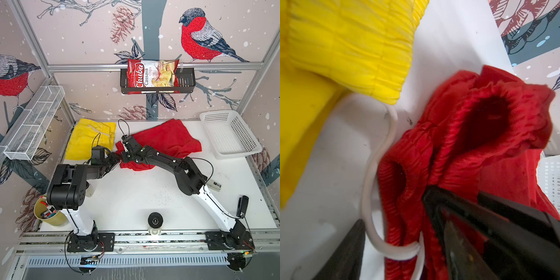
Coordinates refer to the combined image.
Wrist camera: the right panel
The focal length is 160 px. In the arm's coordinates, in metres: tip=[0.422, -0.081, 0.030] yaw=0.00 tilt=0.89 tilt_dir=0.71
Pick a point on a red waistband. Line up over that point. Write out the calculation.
Red waistband: pixel (398, 218)
Spot straight below the gripper: (387, 220)
Offset right in the image ≈ 0.007 m
Offset up in the image ≈ 0.000 m
Image right, in the arm's axes = (cos(yaw), sin(yaw)) = (cos(0.00), sin(0.00)) = (1.000, 0.000)
Image up, in the arm's axes = (-sin(yaw), cos(yaw)) = (0.000, 1.000)
Move = offset right * image right + offset up * image up = 0.007 * (1.000, 0.000) + 0.000 * (0.000, 1.000) = (0.007, 0.000) m
Target = tip + move = (0.422, -0.081) + (0.007, 0.000) = (0.429, -0.081) m
Distance to move = sqrt(0.007^2 + 0.000^2) = 0.007 m
Lined up to begin with (within 0.02 m)? 0.007 < 0.02, so yes
